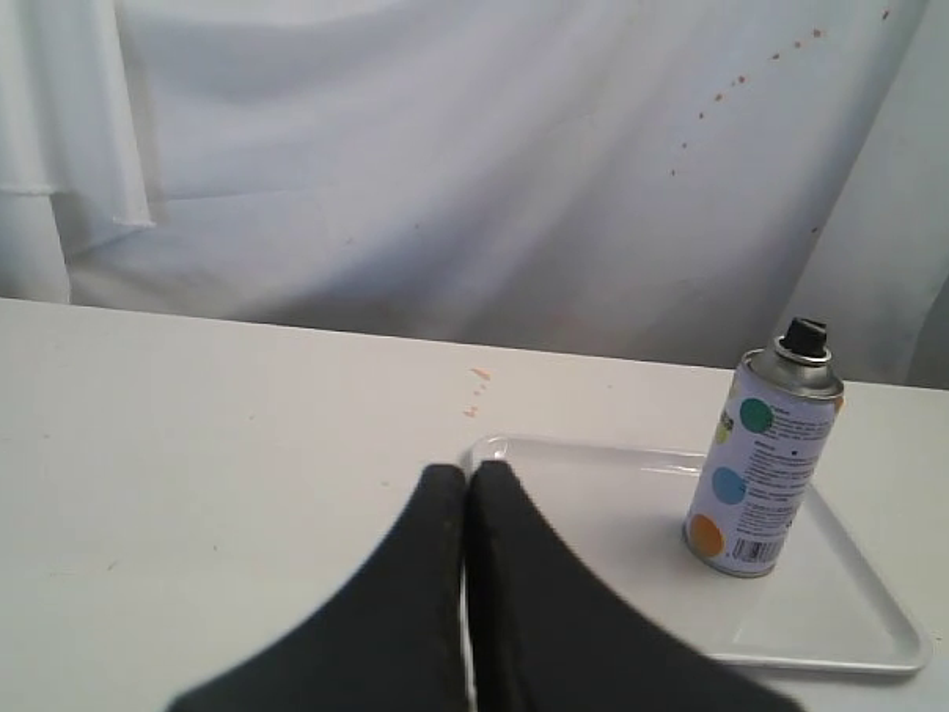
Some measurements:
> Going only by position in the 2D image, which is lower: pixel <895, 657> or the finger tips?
Pixel <895, 657>
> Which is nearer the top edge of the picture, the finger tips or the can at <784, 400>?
The can at <784, 400>
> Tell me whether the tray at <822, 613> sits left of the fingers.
No
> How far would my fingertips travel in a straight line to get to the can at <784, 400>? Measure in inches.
About 15.3 in
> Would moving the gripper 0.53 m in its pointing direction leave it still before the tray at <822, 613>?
No
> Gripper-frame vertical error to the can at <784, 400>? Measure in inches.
4.7 in down
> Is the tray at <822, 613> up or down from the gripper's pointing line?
Down
